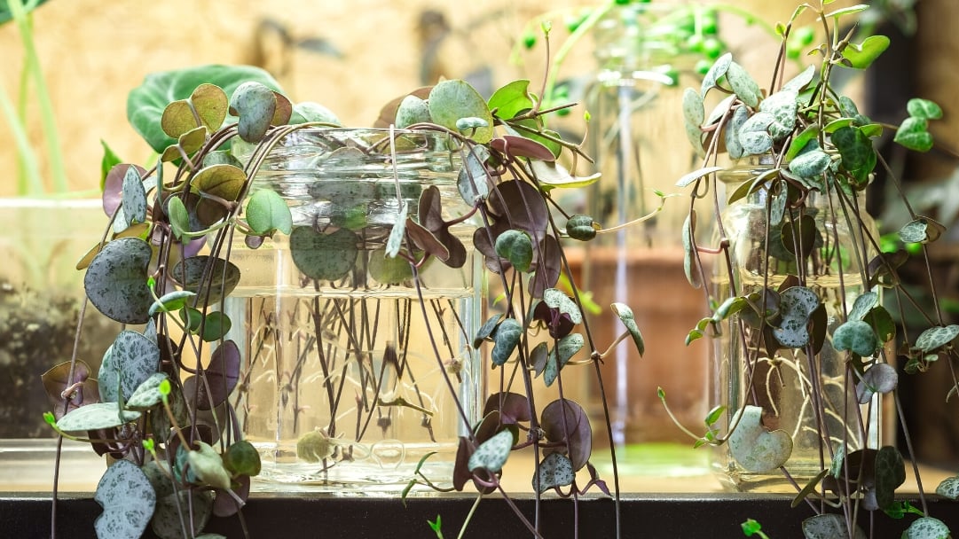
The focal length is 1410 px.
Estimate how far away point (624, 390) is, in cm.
56.7
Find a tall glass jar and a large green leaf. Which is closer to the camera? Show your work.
Tall glass jar: at (355, 317), depth ≈ 40.5 cm
Large green leaf: at (180, 90), depth ≈ 48.5 cm
Comparison: 40.5 < 48.5
Closer to the camera: tall glass jar
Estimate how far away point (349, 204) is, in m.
0.391
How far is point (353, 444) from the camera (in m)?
0.400
